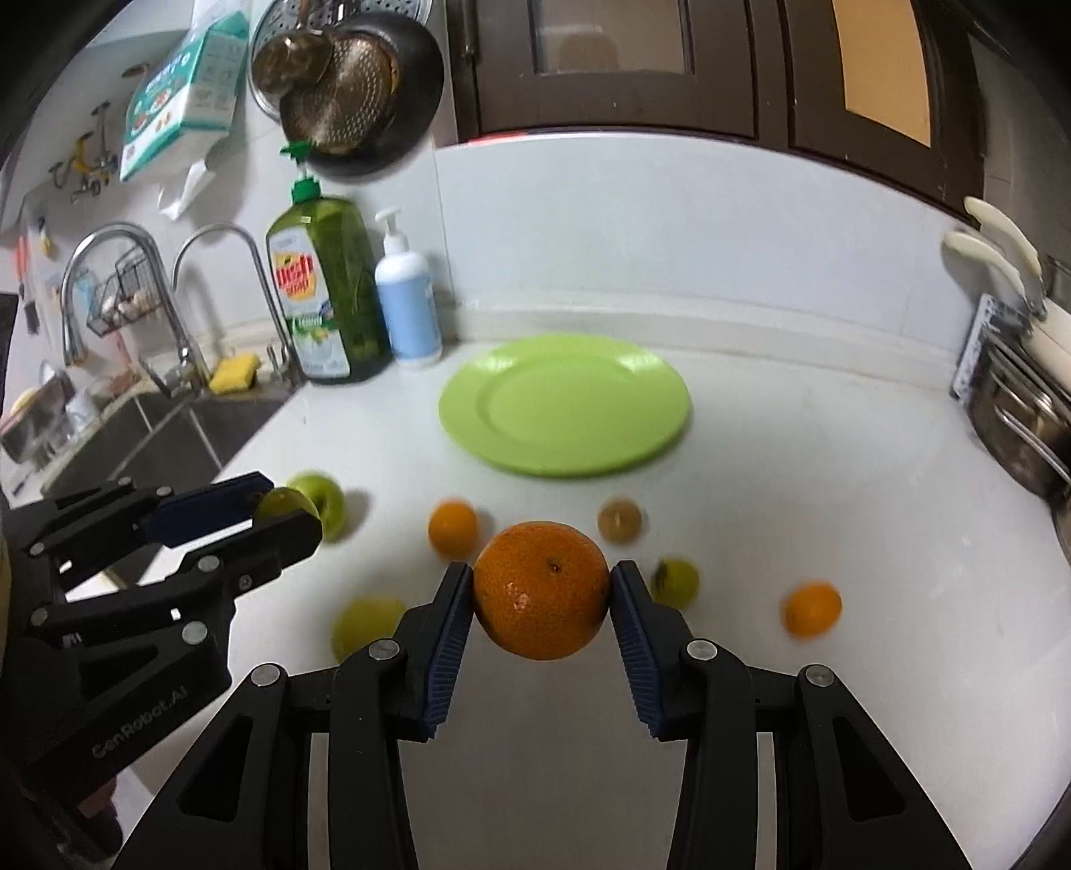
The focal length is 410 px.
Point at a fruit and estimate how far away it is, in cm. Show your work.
Position in the image: (541, 584)
Edge pixels: (473, 590), (608, 590)
Span in pixels = 608 − 473 = 135 px
Physical span ≈ 3.7 cm
Depth = focal length × physical span / span in pixels = 410 × 3.7 / 135 = 11.2 cm
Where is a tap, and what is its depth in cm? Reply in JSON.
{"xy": [191, 373], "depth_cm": 51.4}
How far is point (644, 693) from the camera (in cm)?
7.4
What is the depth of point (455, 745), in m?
0.164
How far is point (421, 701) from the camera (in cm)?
6.7
